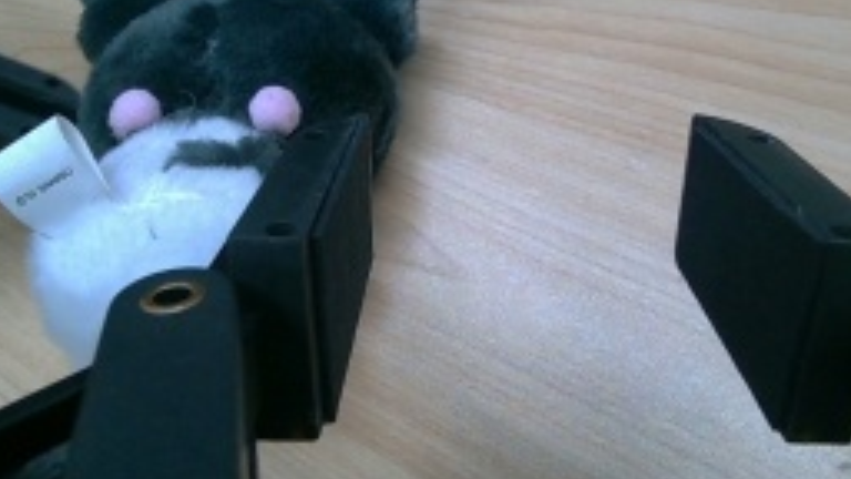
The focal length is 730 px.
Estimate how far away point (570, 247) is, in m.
0.167
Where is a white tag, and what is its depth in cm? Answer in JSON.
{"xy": [44, 181], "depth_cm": 13.7}
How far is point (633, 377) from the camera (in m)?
0.146
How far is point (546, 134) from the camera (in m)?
0.189
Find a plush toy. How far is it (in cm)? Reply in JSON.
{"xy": [237, 61], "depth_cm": 15.2}
